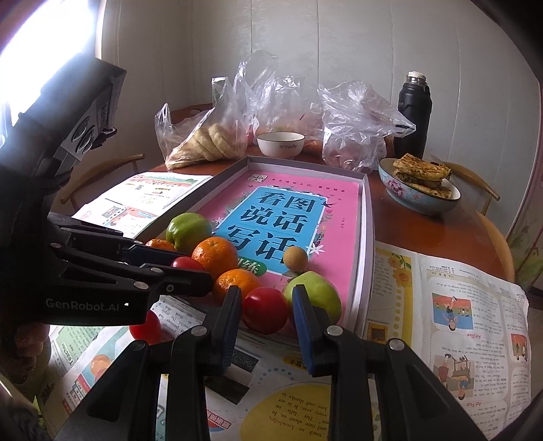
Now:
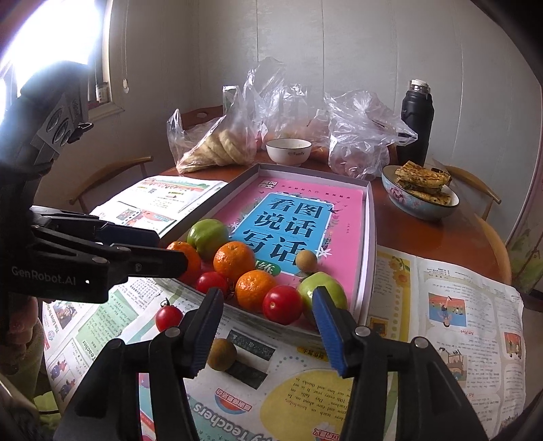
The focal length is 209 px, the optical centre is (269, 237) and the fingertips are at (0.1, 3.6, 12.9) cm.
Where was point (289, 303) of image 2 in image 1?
[272, 306]
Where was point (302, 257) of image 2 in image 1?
[290, 254]
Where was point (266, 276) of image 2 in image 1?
[247, 276]
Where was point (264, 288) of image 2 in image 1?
[244, 289]
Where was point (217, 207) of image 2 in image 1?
[201, 202]
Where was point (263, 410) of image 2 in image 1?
[244, 429]
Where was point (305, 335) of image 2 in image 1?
[292, 343]
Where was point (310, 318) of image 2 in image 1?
[293, 323]
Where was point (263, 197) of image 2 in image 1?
[251, 191]
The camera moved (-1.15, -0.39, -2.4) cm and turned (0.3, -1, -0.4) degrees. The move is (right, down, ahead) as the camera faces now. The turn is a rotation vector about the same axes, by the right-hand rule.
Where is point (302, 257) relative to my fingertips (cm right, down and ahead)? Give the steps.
Match in image 1: (290, 254)
Lens distortion: small
With the camera's turn undone = (290, 254) rotated by (-0.3, 1, 0.4) degrees = (294, 255)
Parallax in x = 294 − 302 = -8 px, too small to triangulate
Estimated depth ≈ 21.2 cm
Right of the camera = (x − centre x) × depth ÷ focal length = (302 − 269) × 21.2 ÷ 209 = 3.3 cm
Down from the camera = (y − centre y) × depth ÷ focal length = (257 − 237) × 21.2 ÷ 209 = 2.0 cm
From the fingertips = (right, down, depth) − fingertips = (3.3, 2.0, 21.2) − (0.1, 3.6, 12.9) = (3.2, -1.6, 8.3) cm
If I closed now, would that point be between the fingertips? no
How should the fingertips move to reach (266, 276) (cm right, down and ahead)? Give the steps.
Match in image 1: (247, 276)
Lens distortion: small
With the camera's turn undone = (247, 276) rotated by (-0.3, 1, 0.4) degrees = (250, 277)
Parallax in x = 250 − 266 = -16 px
Pixels from centre = 250 − 269 = -19 px
Depth = (focal length × move right − pixels from centre × move ahead) ÷ parallax = (209 × (-1.15) − (-19) × (-2.4)) ÷ (-16) = (-240.35 − 45.6) ÷ (-16) = -285.95 ÷ (-16) = 17.9 cm
Right of the camera = (x − centre x) × depth ÷ focal length = (266 − 269) × 17.9 ÷ 209 = -0.3 cm
Down from the camera = (y − centre y) × depth ÷ focal length = (276 − 237) × 17.9 ÷ 209 = 3.3 cm
From the fingertips = (right, down, depth) − fingertips = (-0.3, 3.3, 17.9) − (0.1, 3.6, 12.9) = (-0.4, -0.3, 5.0) cm
If I closed now, would that point be between the fingertips? no
